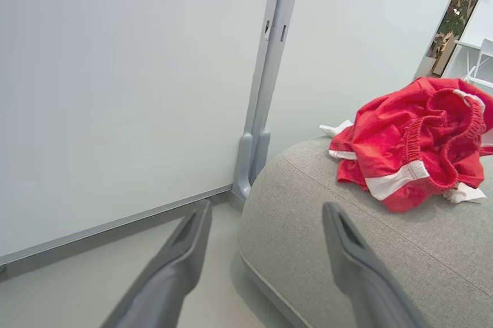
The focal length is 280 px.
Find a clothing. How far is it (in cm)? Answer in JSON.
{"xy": [418, 139], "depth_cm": 32.2}
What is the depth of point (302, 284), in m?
0.42
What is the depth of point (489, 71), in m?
2.89
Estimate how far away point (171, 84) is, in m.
0.52
